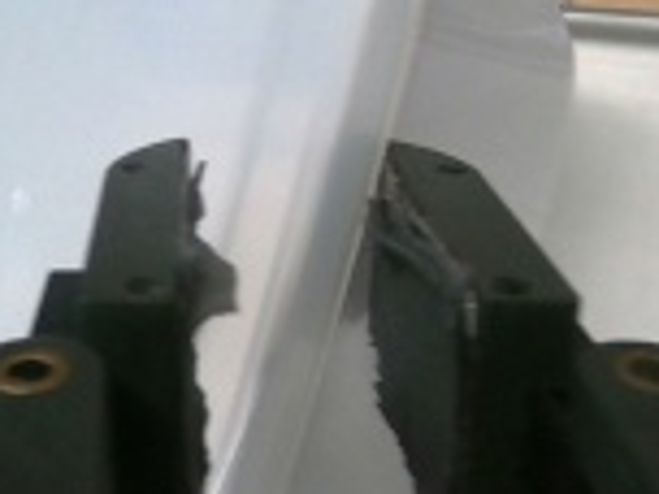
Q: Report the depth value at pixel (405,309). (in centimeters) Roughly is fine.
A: 9 cm.
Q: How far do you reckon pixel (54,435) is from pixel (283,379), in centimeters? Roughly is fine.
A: 5 cm.
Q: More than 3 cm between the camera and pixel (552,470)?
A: Yes.
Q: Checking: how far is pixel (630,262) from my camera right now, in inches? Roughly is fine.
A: 13 in.
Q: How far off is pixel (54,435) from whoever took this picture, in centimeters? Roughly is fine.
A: 6 cm.
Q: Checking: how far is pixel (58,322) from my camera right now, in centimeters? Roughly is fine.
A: 8 cm.
